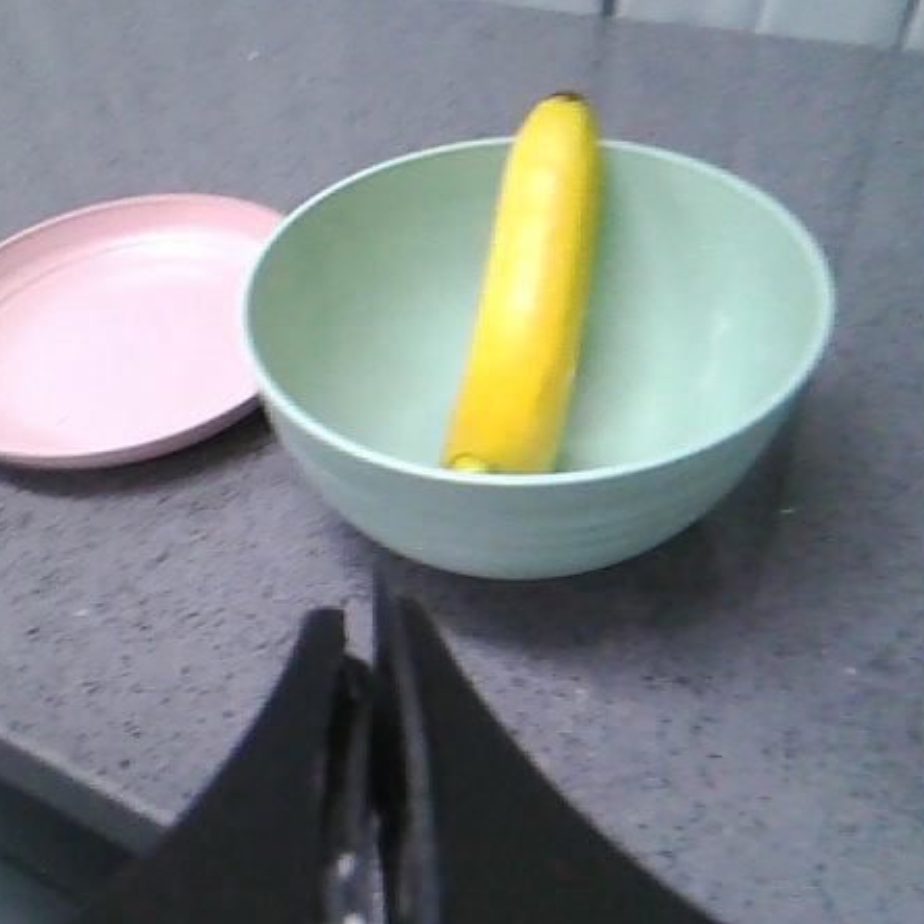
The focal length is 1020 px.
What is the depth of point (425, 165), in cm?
42.1
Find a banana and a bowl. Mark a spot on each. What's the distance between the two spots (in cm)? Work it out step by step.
Banana: at (531, 286), depth ≈ 37.4 cm
Bowl: at (708, 342), depth ≈ 39.6 cm
Difference across the image ≈ 7.4 cm
Depth difference = 39.6 − 37.4 = 2.2 cm
Total distance = √(difference across the image² + depth difference²) = √(7.4² + 2.2²) = 7.7 cm
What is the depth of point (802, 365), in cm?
30.3
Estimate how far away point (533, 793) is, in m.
0.076
